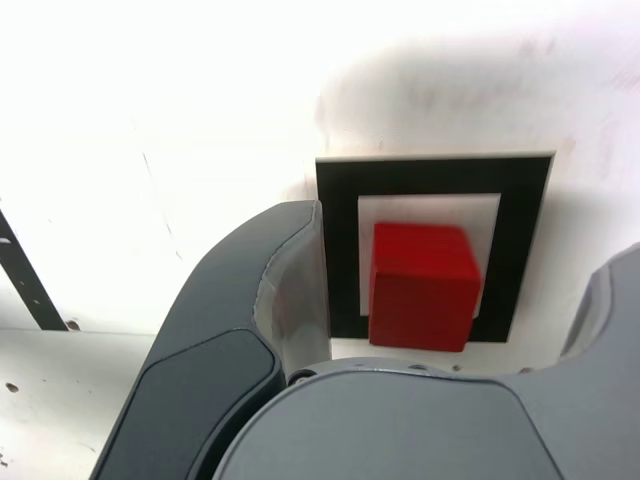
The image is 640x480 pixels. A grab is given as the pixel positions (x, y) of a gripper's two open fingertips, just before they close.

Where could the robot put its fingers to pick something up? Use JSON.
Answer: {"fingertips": [[334, 293], [508, 253]]}

